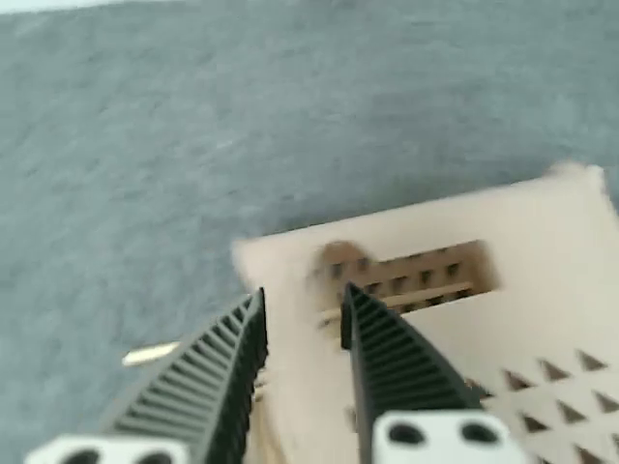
point column 63, row 32 z-depth:
306 mm
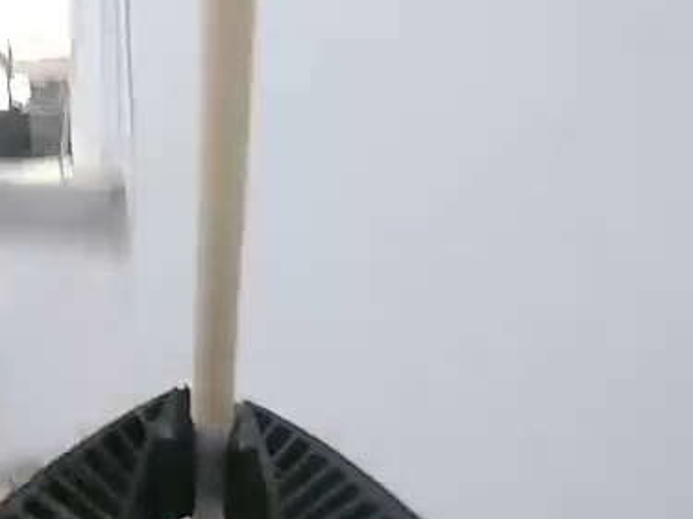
the white wall at column 547, row 172 z-depth:
472 mm
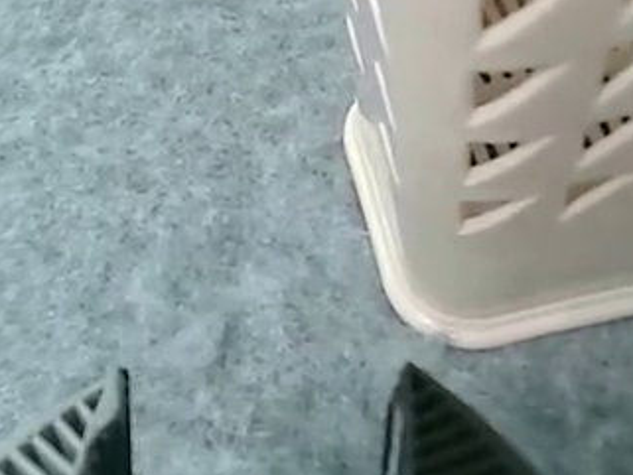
the basket at column 572, row 56 z-depth:
116 mm
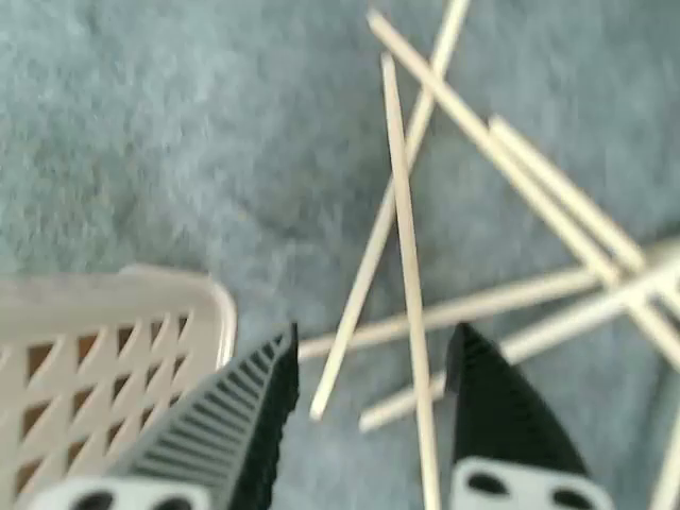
the loose chopsticks at column 409, row 276 z-depth:
189 mm
